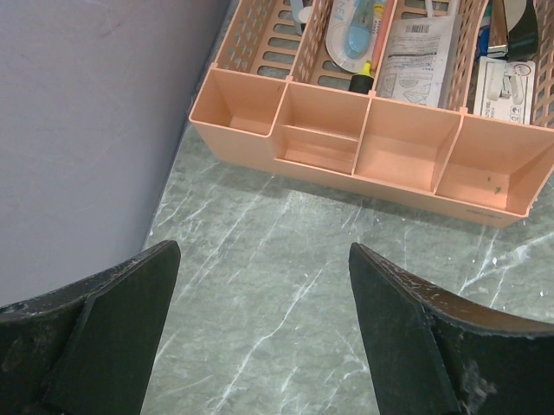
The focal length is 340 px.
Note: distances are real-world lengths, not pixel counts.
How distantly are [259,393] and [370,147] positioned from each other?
0.273 m

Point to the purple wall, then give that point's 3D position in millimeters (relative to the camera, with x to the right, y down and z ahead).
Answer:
(79,130), at (-170, -69, 290)

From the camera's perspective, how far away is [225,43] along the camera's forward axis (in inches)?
13.88

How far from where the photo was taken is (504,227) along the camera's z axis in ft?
1.126

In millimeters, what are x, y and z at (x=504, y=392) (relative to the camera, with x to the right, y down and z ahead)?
(30, 24, 44)

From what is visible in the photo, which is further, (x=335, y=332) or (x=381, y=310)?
(x=335, y=332)

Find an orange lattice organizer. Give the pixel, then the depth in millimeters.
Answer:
[372,147], 358 millimeters

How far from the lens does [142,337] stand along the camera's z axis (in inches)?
4.50

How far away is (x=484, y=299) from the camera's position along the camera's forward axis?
1.068 ft

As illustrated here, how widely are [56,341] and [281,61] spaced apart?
424 mm

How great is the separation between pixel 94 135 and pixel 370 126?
10.45 inches

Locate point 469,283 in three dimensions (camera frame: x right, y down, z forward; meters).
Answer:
(0.191, 0.072, 0.332)

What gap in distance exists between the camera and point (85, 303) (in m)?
0.084

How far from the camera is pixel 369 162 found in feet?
1.162

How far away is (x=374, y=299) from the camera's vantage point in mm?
99

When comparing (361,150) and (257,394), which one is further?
(361,150)

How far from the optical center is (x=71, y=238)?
0.309 m

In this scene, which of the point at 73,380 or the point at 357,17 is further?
the point at 357,17

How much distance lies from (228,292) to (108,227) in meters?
0.143
